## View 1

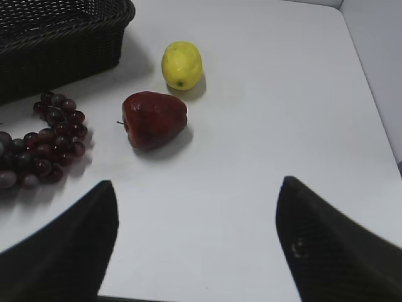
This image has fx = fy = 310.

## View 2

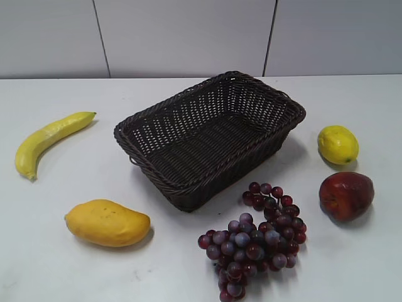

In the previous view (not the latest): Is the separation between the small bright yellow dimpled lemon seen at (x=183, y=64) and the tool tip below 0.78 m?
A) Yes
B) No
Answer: A
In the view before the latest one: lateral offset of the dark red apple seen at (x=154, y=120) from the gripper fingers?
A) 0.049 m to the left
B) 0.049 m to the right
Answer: A
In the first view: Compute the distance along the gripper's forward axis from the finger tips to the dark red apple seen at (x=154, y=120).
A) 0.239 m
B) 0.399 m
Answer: A
